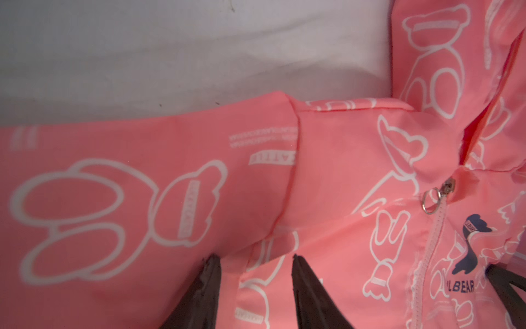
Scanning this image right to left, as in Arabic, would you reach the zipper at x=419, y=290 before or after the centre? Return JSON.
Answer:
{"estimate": "before"}
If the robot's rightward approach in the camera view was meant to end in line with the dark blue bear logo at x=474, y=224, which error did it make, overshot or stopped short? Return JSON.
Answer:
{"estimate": "stopped short"}
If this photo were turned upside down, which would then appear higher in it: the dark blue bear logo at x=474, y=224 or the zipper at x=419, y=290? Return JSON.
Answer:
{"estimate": "the zipper"}
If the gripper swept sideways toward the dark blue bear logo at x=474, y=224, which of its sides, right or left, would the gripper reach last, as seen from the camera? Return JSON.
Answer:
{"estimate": "right"}
